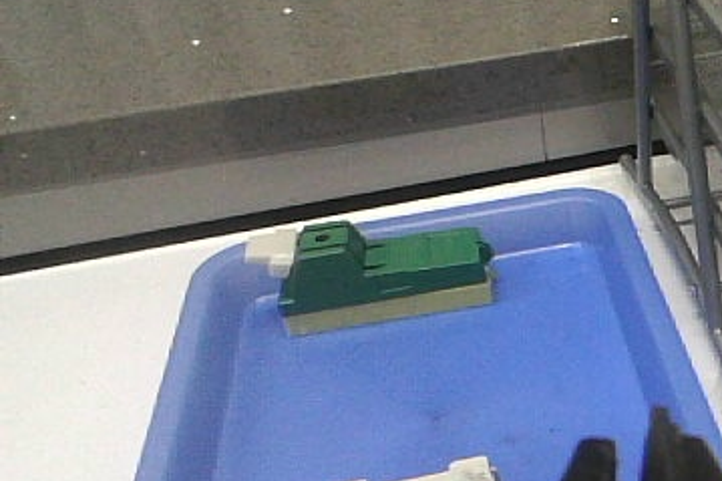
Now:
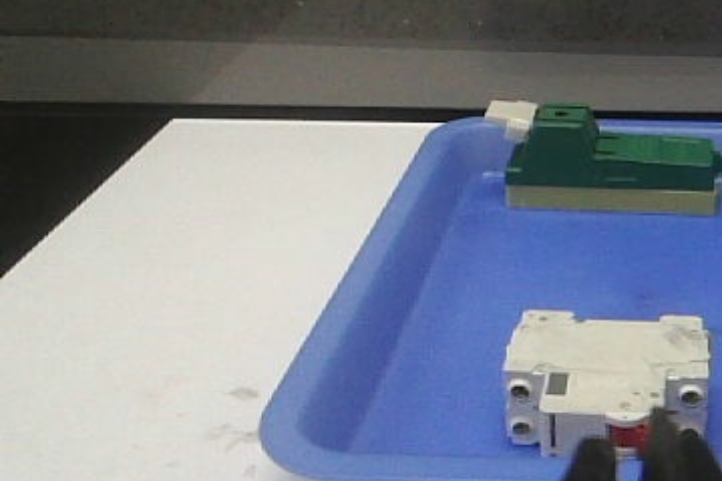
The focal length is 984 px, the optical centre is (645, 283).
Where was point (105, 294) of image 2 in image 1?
out of view
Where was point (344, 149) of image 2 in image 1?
[108, 295]
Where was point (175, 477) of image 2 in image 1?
out of view
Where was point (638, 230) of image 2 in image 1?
[422, 336]
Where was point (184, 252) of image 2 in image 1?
out of view
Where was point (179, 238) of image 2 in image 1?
out of view
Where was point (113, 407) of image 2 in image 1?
out of view
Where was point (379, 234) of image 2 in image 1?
[160, 419]
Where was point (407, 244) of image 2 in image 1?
[192, 419]
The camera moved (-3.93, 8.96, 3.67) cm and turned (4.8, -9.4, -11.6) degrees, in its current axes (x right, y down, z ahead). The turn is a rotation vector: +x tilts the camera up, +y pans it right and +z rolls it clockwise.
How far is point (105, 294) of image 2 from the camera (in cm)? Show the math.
In image 1: out of view, so can't triangulate
Depth by eye: about 47.8 cm
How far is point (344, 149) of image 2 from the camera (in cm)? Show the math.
In image 1: (108, 295)
Lens distortion: small
Without the rotation = (108, 295) rotated by (-4.8, 9.4, 11.6) degrees = (301, 288)
Disparity in y = 288 - 149 = 139 px
Pixels from centre = 288 - 283 = 5 px
Depth = (focal length * move down - pixels from centre * move ahead) / disparity = (984 * 8.96 - 5 * 3.67) / 139 = (8816.64 - 18.35) / 139 = 8798.29 / 139 = 63.3 cm
